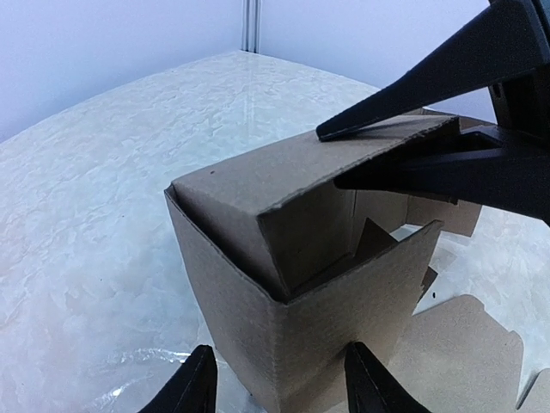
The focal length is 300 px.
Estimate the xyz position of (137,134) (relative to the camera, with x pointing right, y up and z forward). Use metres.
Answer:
(-0.161, 0.085, 0.324)

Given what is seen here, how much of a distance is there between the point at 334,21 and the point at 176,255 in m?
0.569

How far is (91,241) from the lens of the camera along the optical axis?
20.3 cm

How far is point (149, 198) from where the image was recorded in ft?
0.801

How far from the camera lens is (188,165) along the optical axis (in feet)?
0.924

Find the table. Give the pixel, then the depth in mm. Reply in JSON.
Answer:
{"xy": [113, 172], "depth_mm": 268}

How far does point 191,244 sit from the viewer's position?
0.104 m

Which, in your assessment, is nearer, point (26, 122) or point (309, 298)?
point (309, 298)

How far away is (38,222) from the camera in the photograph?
8.32 inches

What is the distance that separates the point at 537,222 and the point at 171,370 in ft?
1.220

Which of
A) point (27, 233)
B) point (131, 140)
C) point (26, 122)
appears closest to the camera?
point (27, 233)

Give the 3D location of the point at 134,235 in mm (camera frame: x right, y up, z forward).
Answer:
(-107, -21, 212)

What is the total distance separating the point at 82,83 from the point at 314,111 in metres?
0.383

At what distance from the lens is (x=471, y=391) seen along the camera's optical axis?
0.435 ft

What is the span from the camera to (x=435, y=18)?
41.5cm

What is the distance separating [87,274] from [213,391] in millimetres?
147

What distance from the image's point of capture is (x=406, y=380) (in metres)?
0.143

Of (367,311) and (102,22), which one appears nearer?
(367,311)
